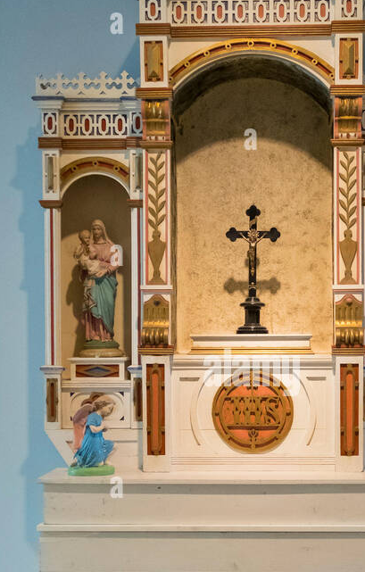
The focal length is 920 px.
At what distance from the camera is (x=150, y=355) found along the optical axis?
10.9 feet

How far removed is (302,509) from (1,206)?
1752 mm

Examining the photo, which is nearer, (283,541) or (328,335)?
(283,541)

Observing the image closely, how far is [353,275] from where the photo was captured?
3256 mm

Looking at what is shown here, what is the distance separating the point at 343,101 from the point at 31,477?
1897mm

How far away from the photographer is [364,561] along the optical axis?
9.56 ft

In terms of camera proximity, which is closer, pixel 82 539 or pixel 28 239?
pixel 82 539

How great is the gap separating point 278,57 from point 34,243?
1201 mm

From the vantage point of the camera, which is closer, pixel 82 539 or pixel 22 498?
pixel 82 539

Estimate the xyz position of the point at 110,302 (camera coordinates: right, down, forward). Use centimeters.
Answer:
(-27, 6, 354)

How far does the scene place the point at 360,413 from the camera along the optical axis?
10.6ft

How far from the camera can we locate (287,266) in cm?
366

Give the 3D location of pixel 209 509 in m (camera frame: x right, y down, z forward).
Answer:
(0.09, 0.75, 3.01)

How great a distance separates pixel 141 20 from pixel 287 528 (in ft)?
6.08

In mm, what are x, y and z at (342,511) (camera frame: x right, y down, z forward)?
(530, 747, 2956)

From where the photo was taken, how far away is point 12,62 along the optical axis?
152 inches

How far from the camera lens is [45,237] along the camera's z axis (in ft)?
11.5

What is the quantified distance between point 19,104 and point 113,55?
1.39 feet

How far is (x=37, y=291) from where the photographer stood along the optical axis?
3.77 meters

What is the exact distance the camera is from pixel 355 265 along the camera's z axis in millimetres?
3263

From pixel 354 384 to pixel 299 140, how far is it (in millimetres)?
1044
